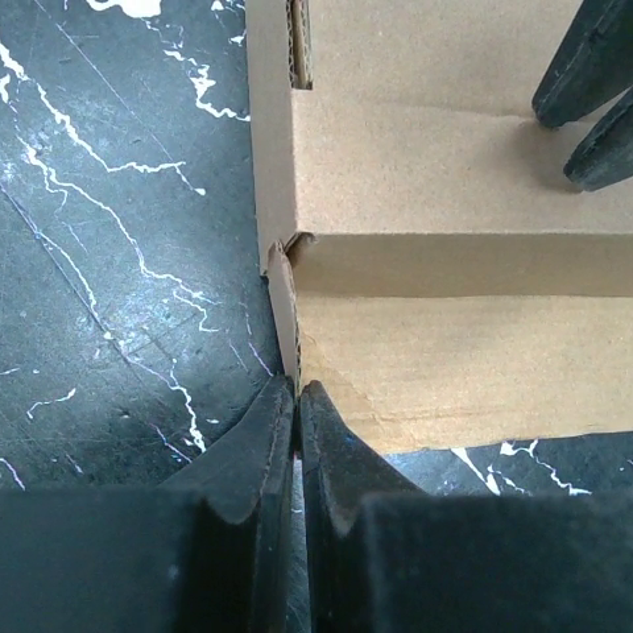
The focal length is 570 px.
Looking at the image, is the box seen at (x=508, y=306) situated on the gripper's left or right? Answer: right
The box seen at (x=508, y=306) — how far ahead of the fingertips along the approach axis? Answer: approx. 1.4 in
